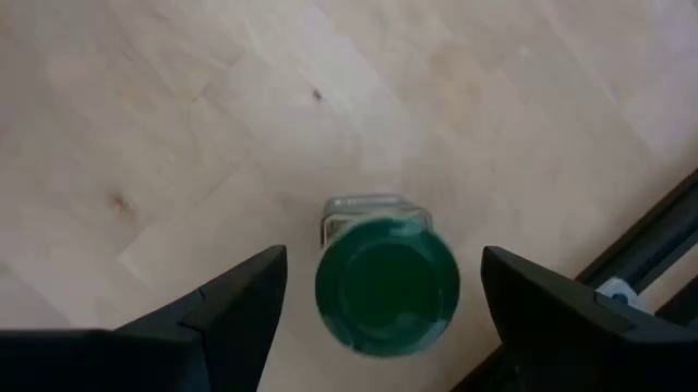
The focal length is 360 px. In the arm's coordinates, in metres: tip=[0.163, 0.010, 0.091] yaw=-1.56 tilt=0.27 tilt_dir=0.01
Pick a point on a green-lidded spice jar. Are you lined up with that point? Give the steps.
Green-lidded spice jar: pixel (388, 285)
Spot straight below the gripper: (385, 257)
Offset right in the image ~ 0.000 m
Offset up in the image ~ -0.005 m
Image right, in the arm's axes = (cos(yaw), sin(yaw)) = (cos(-1.56), sin(-1.56)) = (0.011, -1.000)
Image up, in the arm's axes = (-sin(yaw), cos(yaw)) = (1.000, 0.011)
Move = offset right * image right + offset up * image up = 0.000 * (0.011, -1.000) + (-0.005) * (1.000, 0.011) = (-0.005, 0.000) m
Goal = tip + move = (0.163, 0.010) + (-0.005, 0.000) = (0.158, 0.010) m
Length of the move = sqrt((-0.005)**2 + 0.000**2) = 0.005 m
Lined up (within 0.02 m)? 0.005 < 0.02, so yes
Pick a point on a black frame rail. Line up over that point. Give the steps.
Black frame rail: pixel (654, 245)
Spot straight below the gripper: (385, 257)
Offset right in the image ~ 0.168 m
Offset up in the image ~ -0.017 m (measured parallel to the ground, though from here the point appears above the landing spot)
Image right, in the arm's axes = (cos(yaw), sin(yaw)) = (cos(-1.56), sin(-1.56)) = (0.011, -1.000)
Image up, in the arm's axes = (-sin(yaw), cos(yaw)) = (1.000, 0.011)
Move = offset right * image right + offset up * image up = 0.168 * (0.011, -1.000) + (-0.017) * (1.000, 0.011) = (-0.015, -0.168) m
Goal = tip + move = (0.163, 0.010) + (-0.015, -0.168) = (0.148, -0.158) m
Length of the move = sqrt((-0.015)**2 + (-0.168)**2) = 0.169 m
Lined up before the move (within 0.02 m)? 0.169 >= 0.02, so no
